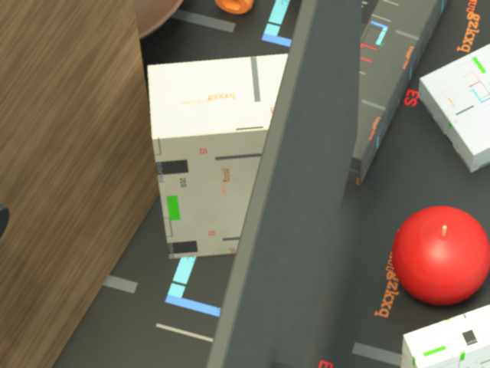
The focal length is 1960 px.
Determine the distance from the box seen at (210, 146) to the spot at (321, 81).
=> ~0.23 m
Need the farther of the box seen at (210, 146) and the spot at (321, 81) from the camera.
=> the box seen at (210, 146)
Camera-to-spot at (129, 206) range?
=> ~1.40 m
What's the distance from my viewpoint to the spot at (484, 176)?
=> ~1.45 m
From where this photo was taken, how far away is the spot at (149, 45)?
=> ~1.52 m
What is the depth value of the spot at (114, 163)?
=> ~1.33 m
What's the camera depth reading for the spot at (168, 229)?
=> ~1.39 m
For this image, determine the depth of the spot at (80, 16).
=> ~1.16 m
